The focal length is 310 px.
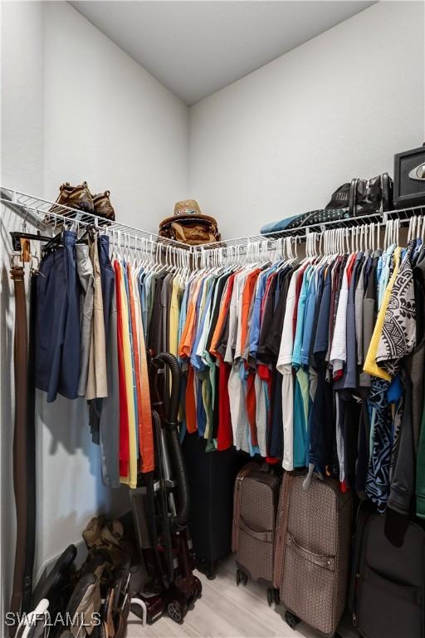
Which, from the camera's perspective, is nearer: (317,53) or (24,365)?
(24,365)

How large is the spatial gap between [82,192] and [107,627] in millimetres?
1922

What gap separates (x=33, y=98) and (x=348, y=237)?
173 centimetres

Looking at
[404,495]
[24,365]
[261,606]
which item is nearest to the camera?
[404,495]

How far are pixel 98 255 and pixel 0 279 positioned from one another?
17.0 inches

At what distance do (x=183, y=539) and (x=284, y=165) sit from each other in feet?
7.77

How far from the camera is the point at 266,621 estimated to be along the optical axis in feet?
5.07

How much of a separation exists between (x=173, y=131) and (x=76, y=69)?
86cm

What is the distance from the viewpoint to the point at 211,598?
5.49 ft

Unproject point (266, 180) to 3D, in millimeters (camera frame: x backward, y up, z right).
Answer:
(-2229, 990, 384)

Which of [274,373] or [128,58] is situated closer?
[274,373]

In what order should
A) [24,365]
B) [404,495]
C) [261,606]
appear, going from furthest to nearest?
[261,606] > [24,365] > [404,495]

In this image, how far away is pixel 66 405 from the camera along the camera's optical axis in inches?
65.7

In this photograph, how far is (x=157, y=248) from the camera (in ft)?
6.94

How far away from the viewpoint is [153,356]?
5.23 ft

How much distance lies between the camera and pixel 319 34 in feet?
6.52

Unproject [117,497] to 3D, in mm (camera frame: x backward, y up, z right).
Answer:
(-1970, -1128, -602)

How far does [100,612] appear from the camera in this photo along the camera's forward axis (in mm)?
1347

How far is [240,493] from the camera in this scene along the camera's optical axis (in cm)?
176

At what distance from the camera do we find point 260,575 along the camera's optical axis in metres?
1.64

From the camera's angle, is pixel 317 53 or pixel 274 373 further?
pixel 317 53

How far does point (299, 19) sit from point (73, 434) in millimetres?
2782

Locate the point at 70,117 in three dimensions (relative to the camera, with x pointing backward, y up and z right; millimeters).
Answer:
(-1786, 1156, -818)
